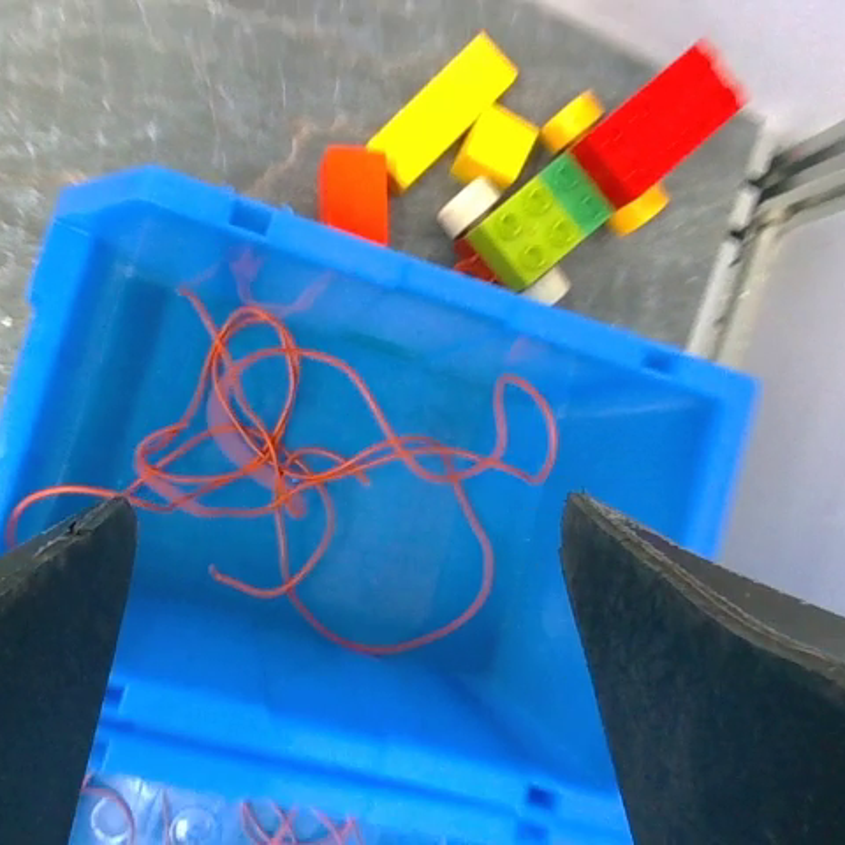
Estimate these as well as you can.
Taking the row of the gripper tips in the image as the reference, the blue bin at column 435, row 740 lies below it.
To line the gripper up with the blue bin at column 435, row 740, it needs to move 1.1 in right.
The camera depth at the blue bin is 9.4 in.
